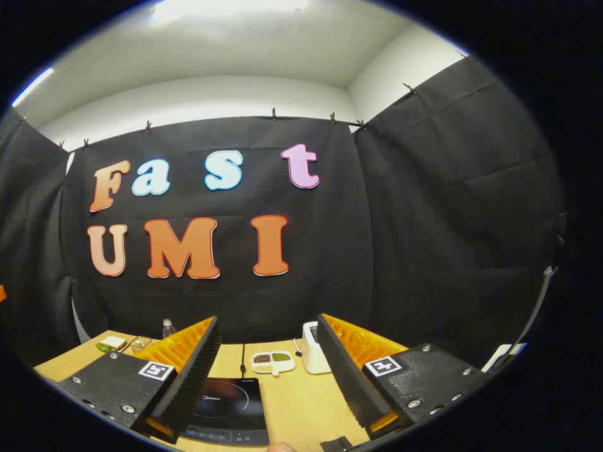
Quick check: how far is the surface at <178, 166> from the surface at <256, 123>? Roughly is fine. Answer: 0.56 meters.
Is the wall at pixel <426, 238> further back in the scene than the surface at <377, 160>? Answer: No.
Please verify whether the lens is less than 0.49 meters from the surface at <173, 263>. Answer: No.
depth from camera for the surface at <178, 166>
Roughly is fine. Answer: 0.88 meters.
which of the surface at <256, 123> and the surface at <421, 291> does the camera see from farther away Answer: The surface at <256, 123>.
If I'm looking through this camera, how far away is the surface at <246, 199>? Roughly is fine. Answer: 0.97 meters.
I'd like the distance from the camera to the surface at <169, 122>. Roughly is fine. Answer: 0.93 meters.
